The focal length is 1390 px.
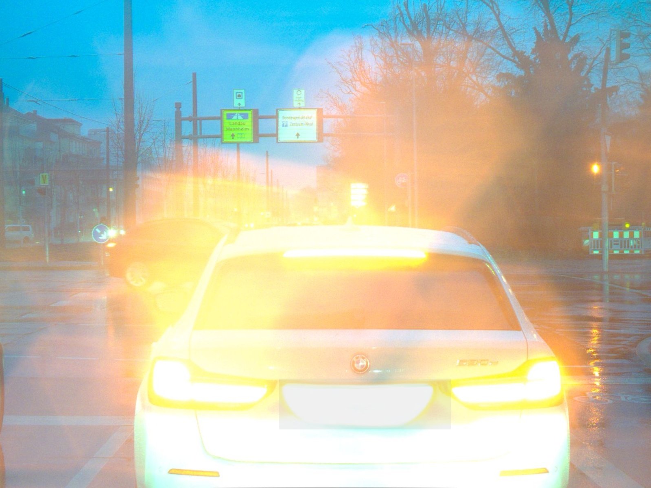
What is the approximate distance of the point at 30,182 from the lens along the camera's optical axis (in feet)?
161

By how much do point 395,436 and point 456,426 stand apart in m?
0.23

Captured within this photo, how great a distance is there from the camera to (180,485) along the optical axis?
5132 millimetres

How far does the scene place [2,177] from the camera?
161ft

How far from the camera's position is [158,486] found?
16.9 feet

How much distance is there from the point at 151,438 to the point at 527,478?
1413 mm

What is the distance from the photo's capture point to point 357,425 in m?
5.17

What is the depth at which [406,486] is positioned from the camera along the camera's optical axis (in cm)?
514

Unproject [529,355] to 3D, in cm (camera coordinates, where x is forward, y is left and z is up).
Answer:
(524, -77, -41)

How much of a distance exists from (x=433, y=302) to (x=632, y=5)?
41.9ft

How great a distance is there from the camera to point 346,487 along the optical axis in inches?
203

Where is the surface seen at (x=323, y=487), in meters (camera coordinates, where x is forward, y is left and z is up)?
(5.15, 0.01, -0.89)

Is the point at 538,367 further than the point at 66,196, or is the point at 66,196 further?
the point at 66,196

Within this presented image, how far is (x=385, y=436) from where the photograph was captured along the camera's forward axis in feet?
17.1

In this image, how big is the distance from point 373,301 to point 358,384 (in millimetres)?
311

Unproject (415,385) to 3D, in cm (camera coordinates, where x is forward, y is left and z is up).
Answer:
(519, -33, -52)

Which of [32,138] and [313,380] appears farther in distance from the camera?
[32,138]

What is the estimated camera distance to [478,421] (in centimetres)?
520

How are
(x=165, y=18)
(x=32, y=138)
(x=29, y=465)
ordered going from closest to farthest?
1. (x=29, y=465)
2. (x=32, y=138)
3. (x=165, y=18)

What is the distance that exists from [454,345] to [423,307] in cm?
18

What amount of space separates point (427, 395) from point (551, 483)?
574mm

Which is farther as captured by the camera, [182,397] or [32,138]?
[32,138]

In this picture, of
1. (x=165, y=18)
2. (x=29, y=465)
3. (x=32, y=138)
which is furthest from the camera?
(x=165, y=18)
